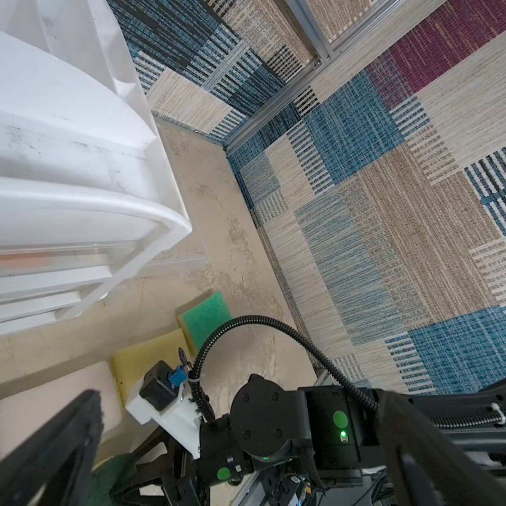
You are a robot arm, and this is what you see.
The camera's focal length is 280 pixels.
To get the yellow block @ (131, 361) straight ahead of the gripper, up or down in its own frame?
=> You'd move down.
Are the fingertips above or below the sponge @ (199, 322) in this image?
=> In the image, the fingertips are below the sponge @ (199, 322).
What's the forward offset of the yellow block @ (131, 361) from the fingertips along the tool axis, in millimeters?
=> 214 millimeters in the pointing direction.
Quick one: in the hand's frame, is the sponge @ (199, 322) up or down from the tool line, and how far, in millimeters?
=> Go 254 millimeters down.
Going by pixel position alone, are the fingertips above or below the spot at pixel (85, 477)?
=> In the image, the fingertips are above the spot at pixel (85, 477).
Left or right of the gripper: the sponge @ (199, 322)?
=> Pretty sure it's left.
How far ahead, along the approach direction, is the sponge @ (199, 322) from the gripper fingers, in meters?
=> Approximately 0.330 meters.
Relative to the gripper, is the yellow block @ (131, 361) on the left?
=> yes
